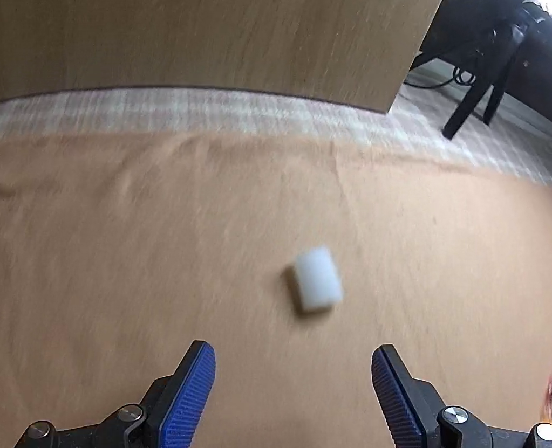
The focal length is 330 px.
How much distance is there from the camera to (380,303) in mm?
176

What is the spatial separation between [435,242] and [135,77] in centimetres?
25.4

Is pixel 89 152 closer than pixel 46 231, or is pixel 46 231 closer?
pixel 46 231

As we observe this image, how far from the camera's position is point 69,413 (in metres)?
0.105

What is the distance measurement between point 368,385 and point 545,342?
18.6 centimetres

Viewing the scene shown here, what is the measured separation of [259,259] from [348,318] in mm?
56

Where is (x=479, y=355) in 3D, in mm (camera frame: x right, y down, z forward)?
(132, 83, 174)

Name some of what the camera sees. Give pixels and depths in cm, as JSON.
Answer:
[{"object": "white block", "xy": [315, 287], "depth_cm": 16.1}]

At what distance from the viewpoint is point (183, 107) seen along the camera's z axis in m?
0.226

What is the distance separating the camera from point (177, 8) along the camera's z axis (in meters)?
0.190

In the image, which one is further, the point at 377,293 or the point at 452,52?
the point at 452,52

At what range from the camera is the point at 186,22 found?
0.200 m

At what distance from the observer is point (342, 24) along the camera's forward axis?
0.730ft

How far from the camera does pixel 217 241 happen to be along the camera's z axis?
171mm

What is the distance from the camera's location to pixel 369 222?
20.7 centimetres

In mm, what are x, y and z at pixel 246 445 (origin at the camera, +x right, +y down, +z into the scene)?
(-14, 94, 119)

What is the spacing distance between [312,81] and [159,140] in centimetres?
13.6

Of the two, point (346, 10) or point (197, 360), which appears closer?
point (197, 360)
